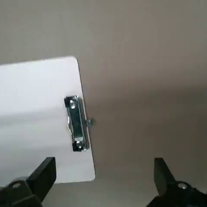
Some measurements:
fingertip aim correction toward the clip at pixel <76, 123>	6 cm to the left / 1 cm up
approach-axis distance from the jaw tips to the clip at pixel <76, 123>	12 cm
